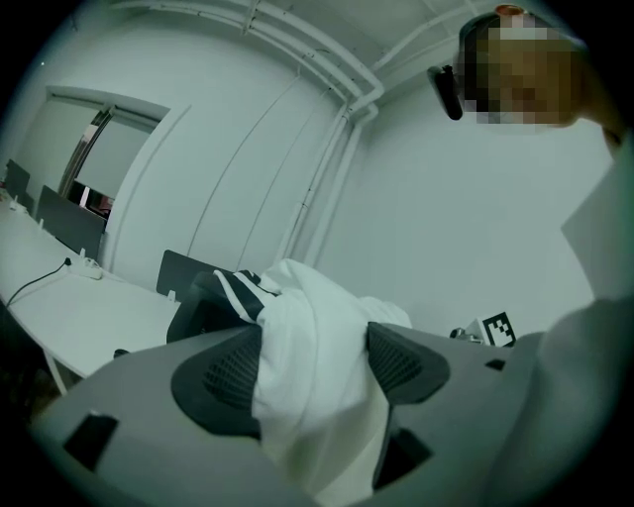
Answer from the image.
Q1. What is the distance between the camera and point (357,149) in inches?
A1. It's about 50.4 inches away.

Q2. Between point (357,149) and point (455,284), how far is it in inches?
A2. Looks like 55.4 inches.

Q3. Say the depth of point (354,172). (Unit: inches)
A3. It's roughly 50.2 inches from the lens.

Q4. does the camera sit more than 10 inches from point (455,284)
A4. Yes

